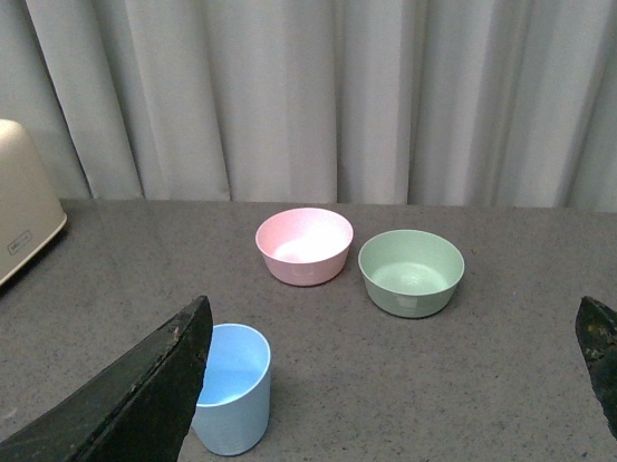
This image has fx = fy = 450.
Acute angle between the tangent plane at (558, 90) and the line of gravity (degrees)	2°
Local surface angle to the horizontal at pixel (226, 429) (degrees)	83°
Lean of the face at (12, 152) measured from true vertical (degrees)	4°
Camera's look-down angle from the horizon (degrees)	33°
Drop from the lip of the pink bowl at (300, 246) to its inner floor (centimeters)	4.3 cm
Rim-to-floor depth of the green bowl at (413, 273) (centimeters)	4.1 cm
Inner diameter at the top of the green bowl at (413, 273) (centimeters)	11.1 cm
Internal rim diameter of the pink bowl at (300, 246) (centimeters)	11.1 cm
